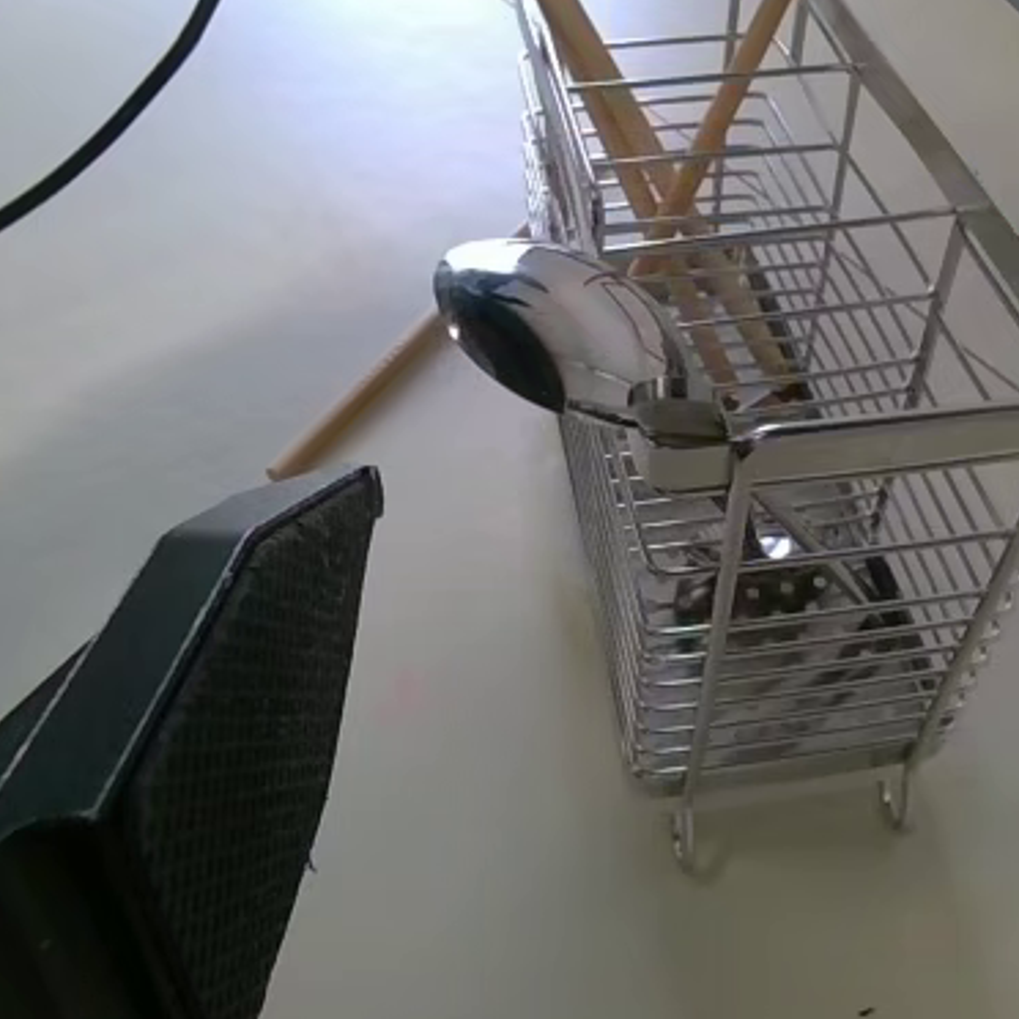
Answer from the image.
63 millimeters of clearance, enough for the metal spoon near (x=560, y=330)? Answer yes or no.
yes

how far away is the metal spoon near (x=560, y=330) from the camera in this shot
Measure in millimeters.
The depth is 172 millimeters.

